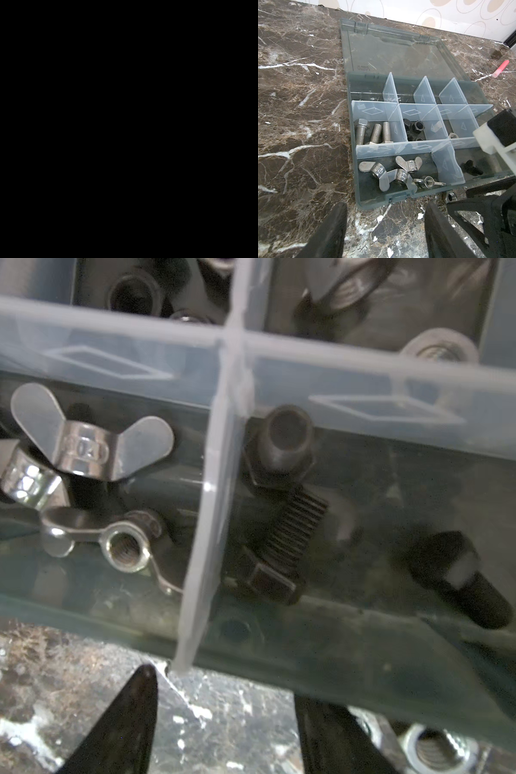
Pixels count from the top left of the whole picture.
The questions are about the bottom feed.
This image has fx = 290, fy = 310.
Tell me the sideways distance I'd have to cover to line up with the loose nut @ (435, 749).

Looks like 7.6 cm right.

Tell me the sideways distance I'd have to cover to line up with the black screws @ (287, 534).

Looks like 2.1 cm right.

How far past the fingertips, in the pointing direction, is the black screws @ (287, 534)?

1.9 cm from the fingertips.

